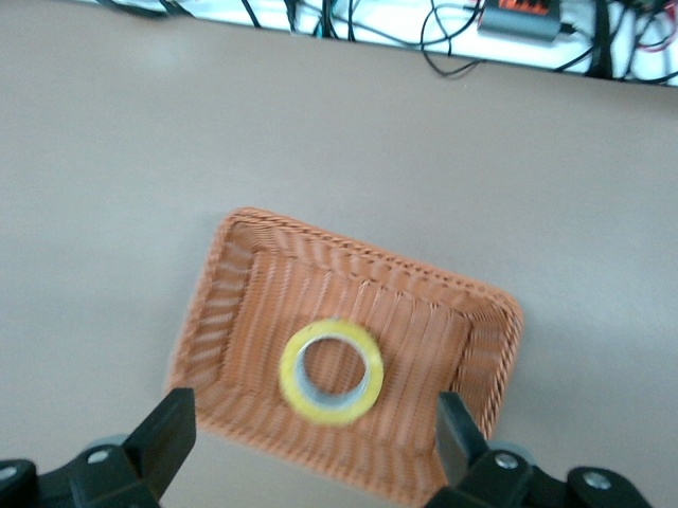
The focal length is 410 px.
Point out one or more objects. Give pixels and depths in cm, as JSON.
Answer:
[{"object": "tape", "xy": [331, 372], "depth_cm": 49.6}]

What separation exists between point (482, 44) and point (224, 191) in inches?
14.53

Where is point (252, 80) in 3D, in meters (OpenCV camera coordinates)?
(-0.114, -0.226, 0.519)

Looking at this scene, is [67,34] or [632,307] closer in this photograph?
[632,307]

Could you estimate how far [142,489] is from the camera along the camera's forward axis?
0.289ft

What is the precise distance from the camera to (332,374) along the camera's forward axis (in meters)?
0.496

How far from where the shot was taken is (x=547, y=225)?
0.492 meters

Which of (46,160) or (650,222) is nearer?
(650,222)

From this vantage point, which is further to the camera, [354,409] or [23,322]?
[23,322]

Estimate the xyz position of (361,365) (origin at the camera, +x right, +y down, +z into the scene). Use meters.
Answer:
(0.023, 0.129, 0.495)

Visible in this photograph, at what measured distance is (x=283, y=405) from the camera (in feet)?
1.624

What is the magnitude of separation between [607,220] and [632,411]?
0.226m

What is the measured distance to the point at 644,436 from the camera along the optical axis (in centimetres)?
47.4

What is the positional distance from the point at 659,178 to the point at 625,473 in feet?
1.149

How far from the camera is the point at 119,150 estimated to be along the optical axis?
524 millimetres

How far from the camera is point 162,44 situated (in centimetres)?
52.8

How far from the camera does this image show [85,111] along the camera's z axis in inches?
20.80

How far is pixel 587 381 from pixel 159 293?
52.9 centimetres
